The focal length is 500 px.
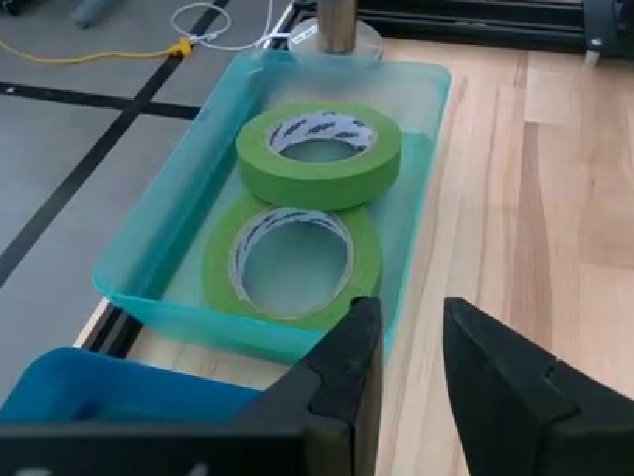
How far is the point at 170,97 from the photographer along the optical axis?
1.933 metres

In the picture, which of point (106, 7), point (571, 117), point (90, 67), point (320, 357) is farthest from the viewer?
point (106, 7)

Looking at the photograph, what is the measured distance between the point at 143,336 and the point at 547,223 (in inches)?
12.05

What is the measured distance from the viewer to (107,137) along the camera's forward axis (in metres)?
1.815

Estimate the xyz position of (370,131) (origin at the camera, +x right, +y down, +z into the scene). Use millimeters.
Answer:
(41, -80, 378)

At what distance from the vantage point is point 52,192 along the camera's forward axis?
1.679 m

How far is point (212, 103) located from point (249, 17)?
2.033 meters

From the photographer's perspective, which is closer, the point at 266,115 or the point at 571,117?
the point at 266,115

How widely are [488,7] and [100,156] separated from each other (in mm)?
1523

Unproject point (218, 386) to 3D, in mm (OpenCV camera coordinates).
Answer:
(-49, 75, 260)

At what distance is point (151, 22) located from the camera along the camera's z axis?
7.486 ft

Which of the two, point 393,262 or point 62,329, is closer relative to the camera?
point 393,262

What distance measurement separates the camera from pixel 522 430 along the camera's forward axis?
6.3cm

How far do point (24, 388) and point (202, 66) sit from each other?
1.942 metres

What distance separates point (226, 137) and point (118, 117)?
161.7cm

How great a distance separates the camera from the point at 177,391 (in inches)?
10.94

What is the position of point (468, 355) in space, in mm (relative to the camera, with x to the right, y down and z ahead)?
(26, 20, 84)

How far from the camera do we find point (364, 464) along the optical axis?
2.86 inches

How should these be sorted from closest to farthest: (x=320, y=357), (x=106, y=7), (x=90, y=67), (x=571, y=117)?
(x=320, y=357) → (x=571, y=117) → (x=90, y=67) → (x=106, y=7)

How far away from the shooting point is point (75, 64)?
2.124 m

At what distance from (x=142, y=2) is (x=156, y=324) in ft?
8.115

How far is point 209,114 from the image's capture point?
0.404 meters

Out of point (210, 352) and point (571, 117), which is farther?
point (571, 117)
